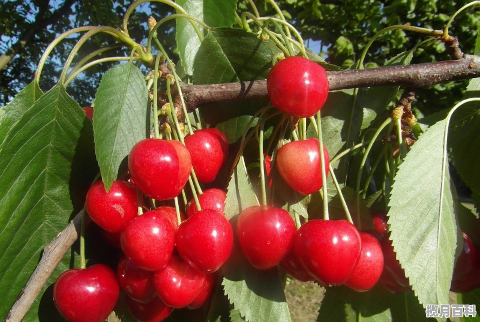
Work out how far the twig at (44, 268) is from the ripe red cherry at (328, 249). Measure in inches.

4.1 inches

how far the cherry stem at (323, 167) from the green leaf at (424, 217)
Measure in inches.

1.9 inches

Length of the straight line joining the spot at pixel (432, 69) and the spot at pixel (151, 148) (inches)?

5.0 inches

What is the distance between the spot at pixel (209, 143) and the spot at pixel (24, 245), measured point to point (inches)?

3.3 inches

